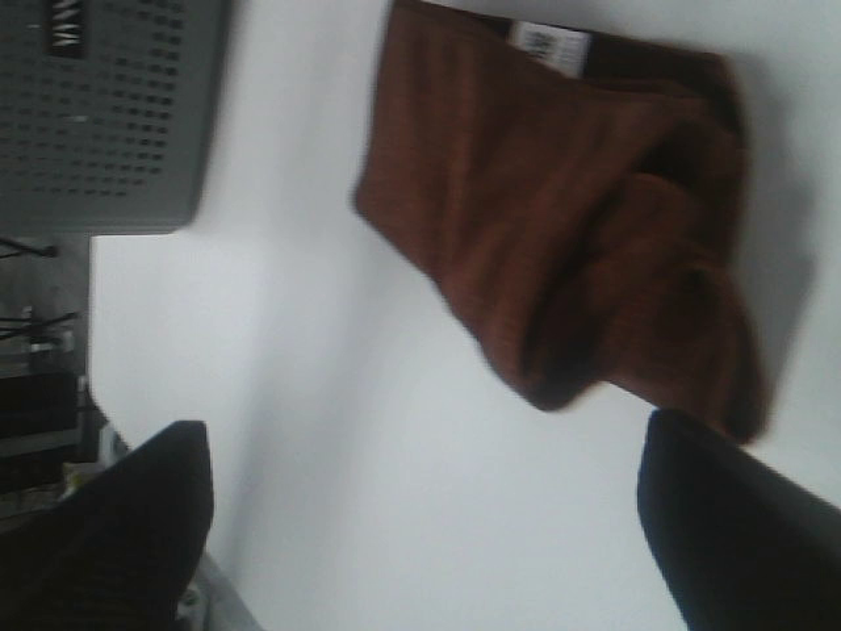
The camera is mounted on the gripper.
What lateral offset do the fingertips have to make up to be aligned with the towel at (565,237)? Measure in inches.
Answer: Right: 1.7 in.
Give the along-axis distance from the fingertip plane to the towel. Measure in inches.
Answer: 3.1 in.
